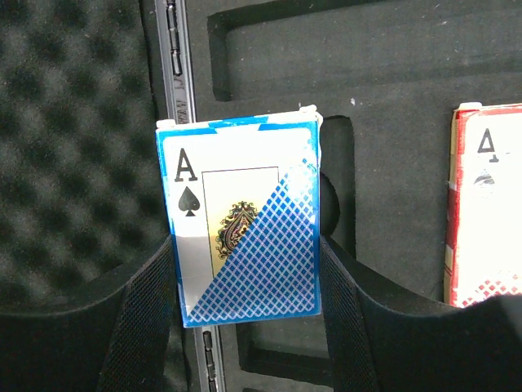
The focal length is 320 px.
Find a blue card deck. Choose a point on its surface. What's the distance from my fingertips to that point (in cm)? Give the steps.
Where the fingertips would meet: pixel (249, 240), depth ~ 14.9 cm
Blue card deck: pixel (240, 175), depth ~ 12.5 cm
Ahead = object depth - fingertip depth = 12.5 - 14.9 = -2.4 cm
Right of the fingertips ~ -0.2 cm
Down from the fingertips ~ -2.8 cm
Total distance = sqrt(ahead**2 + right**2 + down**2) = sqrt((-2.4)**2 + (-0.2)**2 + (-2.8)**2) = 3.7 cm
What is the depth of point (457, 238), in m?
0.134
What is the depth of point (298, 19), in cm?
16.0
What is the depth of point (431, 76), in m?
0.149
